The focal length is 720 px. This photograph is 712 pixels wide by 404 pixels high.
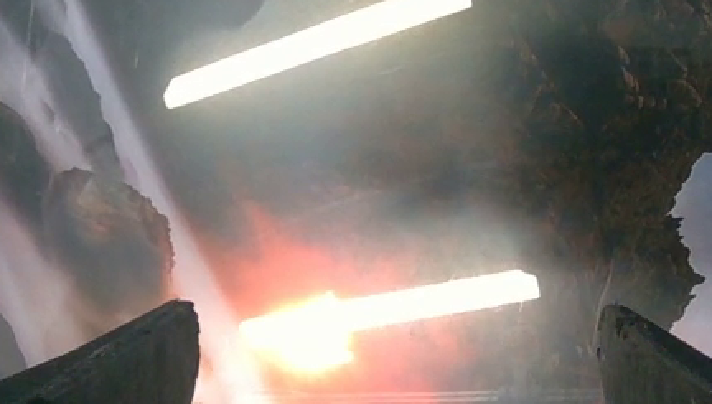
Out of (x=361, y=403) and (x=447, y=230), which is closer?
(x=447, y=230)

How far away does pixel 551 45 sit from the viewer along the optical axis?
0.159 metres

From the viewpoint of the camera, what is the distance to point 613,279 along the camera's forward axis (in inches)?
6.57

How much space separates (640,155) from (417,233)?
0.058 m

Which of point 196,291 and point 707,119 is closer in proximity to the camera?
point 707,119

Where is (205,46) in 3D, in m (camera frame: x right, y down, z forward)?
(-0.039, -0.040, 0.193)

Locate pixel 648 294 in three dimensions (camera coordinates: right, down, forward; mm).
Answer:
(70, 22, 165)

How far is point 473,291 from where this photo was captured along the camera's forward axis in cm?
18.2

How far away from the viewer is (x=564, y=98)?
0.160 metres

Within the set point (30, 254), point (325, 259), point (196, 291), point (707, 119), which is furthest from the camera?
point (30, 254)

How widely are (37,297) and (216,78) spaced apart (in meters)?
0.104

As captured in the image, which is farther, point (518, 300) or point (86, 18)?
point (86, 18)

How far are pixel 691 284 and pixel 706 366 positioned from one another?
65 mm

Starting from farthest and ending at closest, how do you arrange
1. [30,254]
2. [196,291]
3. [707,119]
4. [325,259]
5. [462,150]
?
[30,254] → [196,291] → [325,259] → [462,150] → [707,119]

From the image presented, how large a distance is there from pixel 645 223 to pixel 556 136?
29mm

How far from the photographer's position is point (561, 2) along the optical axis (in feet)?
0.512

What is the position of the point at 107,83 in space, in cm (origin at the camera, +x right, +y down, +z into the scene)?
(-6.9, -3.3, 20.8)

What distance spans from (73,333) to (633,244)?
17.9cm

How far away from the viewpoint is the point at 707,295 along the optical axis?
0.524 ft

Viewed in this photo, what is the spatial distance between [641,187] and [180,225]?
128mm

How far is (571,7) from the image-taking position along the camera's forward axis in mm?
156

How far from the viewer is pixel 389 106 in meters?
0.178

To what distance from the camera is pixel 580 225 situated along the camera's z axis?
0.546ft
